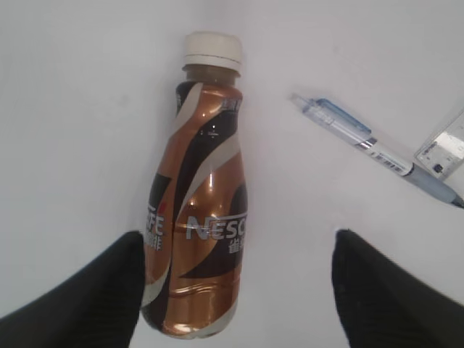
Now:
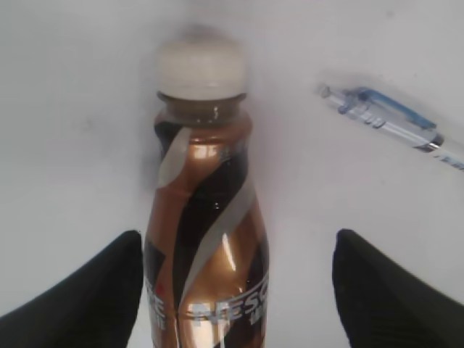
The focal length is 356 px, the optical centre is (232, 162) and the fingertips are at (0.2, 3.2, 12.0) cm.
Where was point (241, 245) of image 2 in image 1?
[227, 177]
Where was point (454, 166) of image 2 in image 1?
[386, 163]
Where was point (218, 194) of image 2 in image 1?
[215, 134]
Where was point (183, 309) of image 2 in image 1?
[179, 221]
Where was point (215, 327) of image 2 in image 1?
[202, 242]
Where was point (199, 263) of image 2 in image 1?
[195, 183]
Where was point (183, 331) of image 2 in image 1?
[176, 244]
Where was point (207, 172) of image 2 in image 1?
[210, 116]
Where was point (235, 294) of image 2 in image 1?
[220, 215]
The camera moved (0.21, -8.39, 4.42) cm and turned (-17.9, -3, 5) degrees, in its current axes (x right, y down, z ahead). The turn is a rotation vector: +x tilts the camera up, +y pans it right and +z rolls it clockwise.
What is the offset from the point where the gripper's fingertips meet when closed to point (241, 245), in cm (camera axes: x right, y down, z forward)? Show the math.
In image 1: (227, 177)
Lens distortion: small
With the camera's turn undone = (227, 177) rotated by (17.9, 3, -5) degrees = (242, 63)
Shift in y = 63 - 245 = -182 px
Pixels from centre = 63 - 162 = -99 px
Depth = (focal length * move down - pixels from centre * move ahead) / shift = (356 * (-8.39) - (-99) * 4.42) / (-182) = (-2986.84 - (-437.58)) / (-182) = -2549.26 / (-182) = 14.0 cm
Right of the camera = (x - centre x) * depth / focal length = (241 - 232) * 14.0 / 356 = 0.4 cm
Down from the camera = (y - centre y) * depth / focal length = (245 - 162) * 14.0 / 356 = 3.3 cm
Offset = (right, down, depth) - fingertips = (0.4, 3.3, 14.0) - (0.2, 3.2, 12.0) = (0.2, 0.1, 2.0) cm
Is that point where the fingertips would close? no
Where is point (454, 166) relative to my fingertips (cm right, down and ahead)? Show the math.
In image 1: (386, 163)
Lens distortion: small
With the camera's turn undone = (386, 163) rotated by (17.9, 3, -5) degrees = (413, 31)
Shift in y = 31 - 166 = -135 px
Pixels from centre = 31 - 162 = -131 px
Depth = (focal length * move down - pixels from centre * move ahead) / shift = (356 * (-8.39) - (-131) * 4.42) / (-135) = (-2986.84 - (-579.02)) / (-135) = -2407.82 / (-135) = 17.8 cm
Right of the camera ≈ 10.9 cm
Down from the camera ≈ 0.2 cm
Offset = (right, down, depth) - fingertips = (10.9, 0.2, 17.8) - (0.2, 3.2, 12.0) = (10.7, -3.0, 5.8) cm
Is that point where the fingertips would close? no
